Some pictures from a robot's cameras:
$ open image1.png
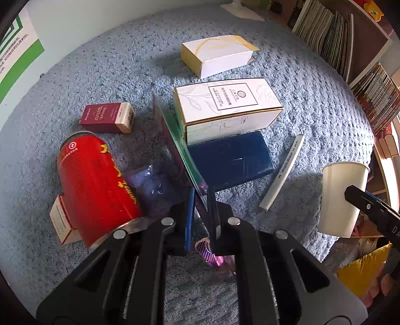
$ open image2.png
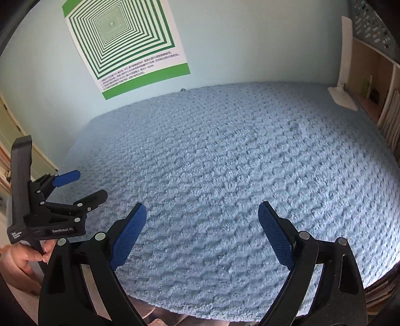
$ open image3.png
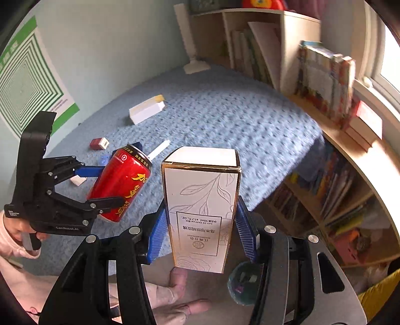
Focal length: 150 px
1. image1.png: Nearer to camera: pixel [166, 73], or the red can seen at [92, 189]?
The red can seen at [92, 189]
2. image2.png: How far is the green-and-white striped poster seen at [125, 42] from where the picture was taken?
42.0 centimeters
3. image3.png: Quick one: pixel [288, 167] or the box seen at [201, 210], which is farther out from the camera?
Pixel [288, 167]
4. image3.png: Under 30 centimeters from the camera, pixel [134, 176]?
Yes
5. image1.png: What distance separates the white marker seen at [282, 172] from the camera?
16.5 centimeters
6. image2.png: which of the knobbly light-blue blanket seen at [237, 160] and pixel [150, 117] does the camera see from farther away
Pixel [150, 117]
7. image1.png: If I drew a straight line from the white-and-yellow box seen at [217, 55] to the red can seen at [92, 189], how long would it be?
21.8 centimeters
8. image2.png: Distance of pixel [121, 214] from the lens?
30.3 centimeters
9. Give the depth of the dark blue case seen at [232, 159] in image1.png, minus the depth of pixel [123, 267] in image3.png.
10.8 centimeters
